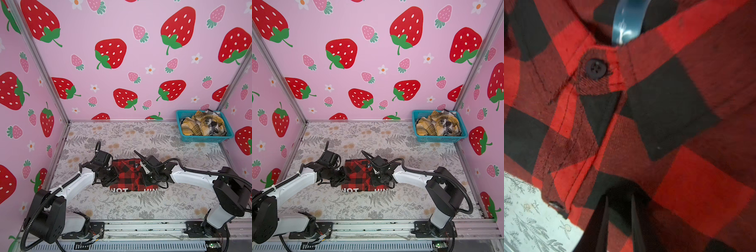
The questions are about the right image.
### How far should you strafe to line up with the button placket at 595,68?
left 0.5 inches

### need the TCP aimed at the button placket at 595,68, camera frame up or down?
up

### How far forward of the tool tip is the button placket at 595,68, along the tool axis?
1.0 inches

